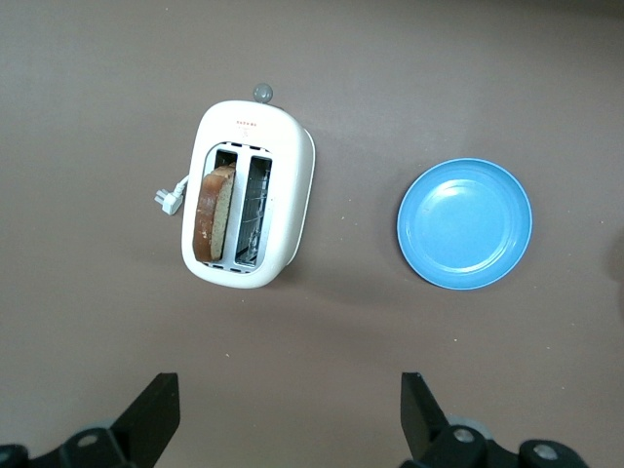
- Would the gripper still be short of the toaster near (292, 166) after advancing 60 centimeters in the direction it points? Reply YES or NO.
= NO
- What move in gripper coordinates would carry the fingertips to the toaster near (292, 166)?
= left: 1.6 centimeters, up: 12.1 centimeters, forward: 28.4 centimeters
